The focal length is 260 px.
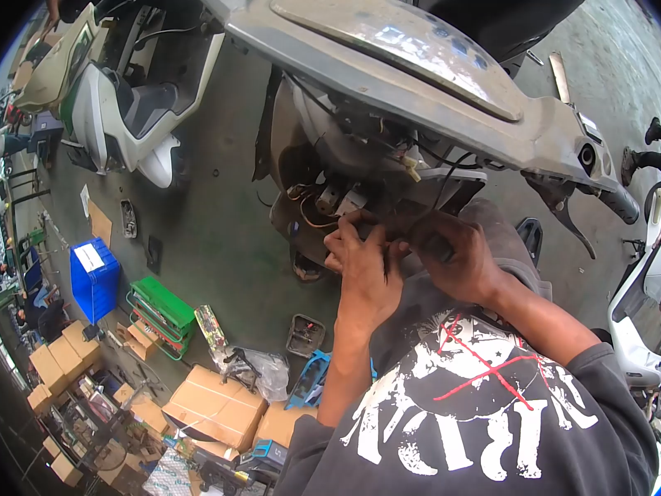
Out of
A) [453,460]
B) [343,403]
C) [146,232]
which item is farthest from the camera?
[146,232]

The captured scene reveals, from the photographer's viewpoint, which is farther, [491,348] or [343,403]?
[343,403]

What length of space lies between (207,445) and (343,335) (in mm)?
1769

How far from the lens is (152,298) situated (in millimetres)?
1381

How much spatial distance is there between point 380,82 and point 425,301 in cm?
36.5

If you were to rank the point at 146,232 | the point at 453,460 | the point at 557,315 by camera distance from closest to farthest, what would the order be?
the point at 453,460, the point at 557,315, the point at 146,232

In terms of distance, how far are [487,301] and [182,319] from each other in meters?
1.621

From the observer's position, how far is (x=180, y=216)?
1.391 metres

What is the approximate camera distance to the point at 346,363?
0.299 meters

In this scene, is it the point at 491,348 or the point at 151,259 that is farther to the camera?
the point at 151,259

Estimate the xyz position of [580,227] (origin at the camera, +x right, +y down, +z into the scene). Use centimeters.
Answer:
(157.8, -15.0, 102.4)

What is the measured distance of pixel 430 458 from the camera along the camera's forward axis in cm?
14.1

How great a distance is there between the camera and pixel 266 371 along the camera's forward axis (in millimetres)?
1370

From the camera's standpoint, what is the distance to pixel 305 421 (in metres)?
0.345

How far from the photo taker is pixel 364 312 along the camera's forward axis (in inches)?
11.20

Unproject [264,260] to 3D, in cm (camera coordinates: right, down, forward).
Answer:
(-35.7, 6.5, 136.3)

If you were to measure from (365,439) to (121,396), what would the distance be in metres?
3.268

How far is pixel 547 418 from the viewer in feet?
0.367

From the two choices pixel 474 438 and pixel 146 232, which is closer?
pixel 474 438

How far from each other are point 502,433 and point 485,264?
177 millimetres

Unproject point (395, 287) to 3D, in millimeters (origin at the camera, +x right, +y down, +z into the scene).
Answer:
(74, 45, 284)

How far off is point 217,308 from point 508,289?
1.559m

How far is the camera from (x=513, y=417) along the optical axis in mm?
136
